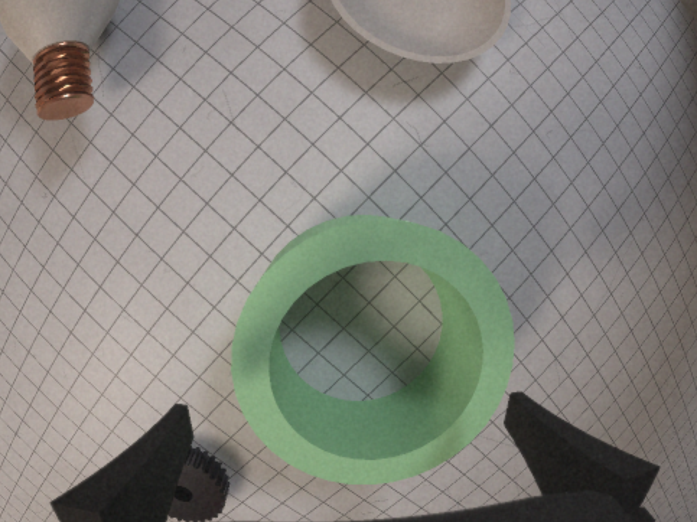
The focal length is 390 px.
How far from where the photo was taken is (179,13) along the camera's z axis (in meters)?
0.15

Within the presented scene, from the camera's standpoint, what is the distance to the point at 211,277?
0.550ft

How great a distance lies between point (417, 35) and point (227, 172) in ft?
0.34

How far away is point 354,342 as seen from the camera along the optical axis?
0.18 m

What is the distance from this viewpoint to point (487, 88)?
0.17m

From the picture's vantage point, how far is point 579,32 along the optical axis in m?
0.17

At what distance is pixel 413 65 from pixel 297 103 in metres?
0.06

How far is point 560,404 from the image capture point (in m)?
0.20

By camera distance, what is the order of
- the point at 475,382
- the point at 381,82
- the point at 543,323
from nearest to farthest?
1. the point at 475,382
2. the point at 381,82
3. the point at 543,323

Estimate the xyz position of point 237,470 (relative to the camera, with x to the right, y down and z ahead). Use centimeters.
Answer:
(-5.9, 11.2, 18.4)

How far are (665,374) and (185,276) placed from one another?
305mm

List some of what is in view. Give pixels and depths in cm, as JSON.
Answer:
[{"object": "bulb", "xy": [61, 16], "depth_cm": 10.3}, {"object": "gear", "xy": [204, 489], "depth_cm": 16.7}]

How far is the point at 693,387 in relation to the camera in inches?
8.30

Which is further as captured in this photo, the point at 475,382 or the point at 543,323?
the point at 543,323

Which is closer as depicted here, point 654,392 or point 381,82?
point 381,82

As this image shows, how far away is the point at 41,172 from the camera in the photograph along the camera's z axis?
151mm

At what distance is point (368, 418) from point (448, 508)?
0.10 m

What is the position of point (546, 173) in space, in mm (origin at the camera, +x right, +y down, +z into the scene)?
(97, -44, 175)
